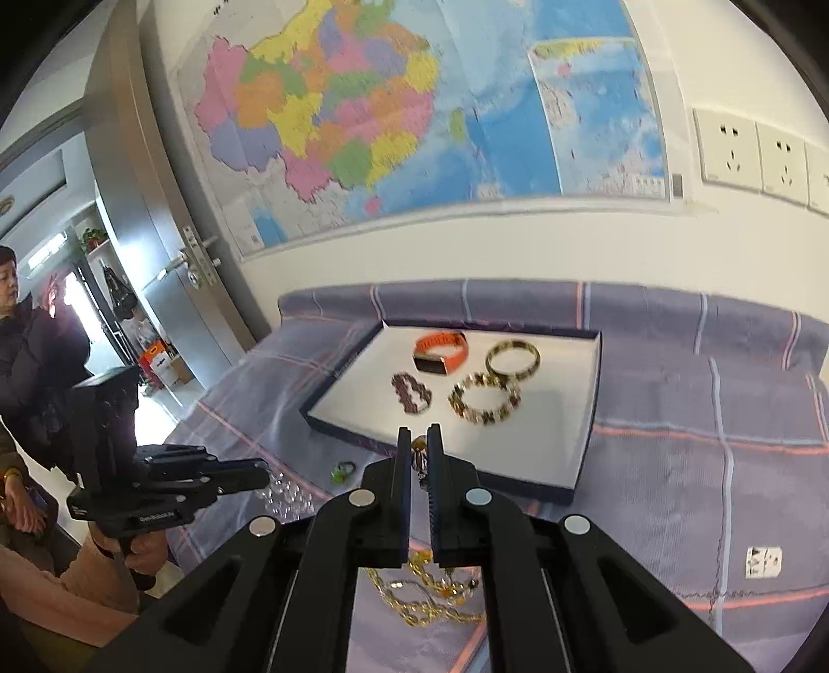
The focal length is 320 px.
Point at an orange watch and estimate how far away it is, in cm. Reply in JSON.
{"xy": [430, 363], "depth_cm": 36.3}
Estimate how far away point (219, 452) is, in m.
0.370
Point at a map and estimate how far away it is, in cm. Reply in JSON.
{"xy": [329, 115], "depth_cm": 36.1}
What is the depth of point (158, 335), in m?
2.582
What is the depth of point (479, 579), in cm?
18.3
